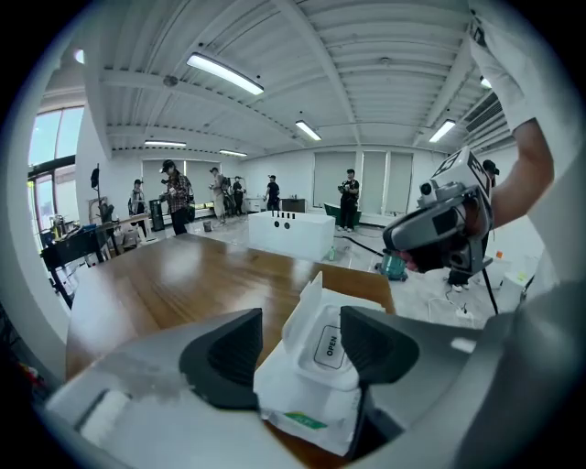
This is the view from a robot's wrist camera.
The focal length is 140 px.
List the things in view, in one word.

Table, packet, gripper, people, lights, windows, cable

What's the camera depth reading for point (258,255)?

0.4 m

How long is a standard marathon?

A standard marathon is about 42.2 kilometres long.

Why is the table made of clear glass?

The table isn't glass; it has a brown wooden surface.

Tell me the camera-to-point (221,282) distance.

0.3 m

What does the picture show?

A fisheye view from a gripper over a wooden table with a white packet on it, in a bright room where several people are standing.

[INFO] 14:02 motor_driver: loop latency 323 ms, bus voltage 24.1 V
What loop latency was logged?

323 ms

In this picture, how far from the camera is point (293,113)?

2.5 m

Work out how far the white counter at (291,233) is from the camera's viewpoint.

2.2 m

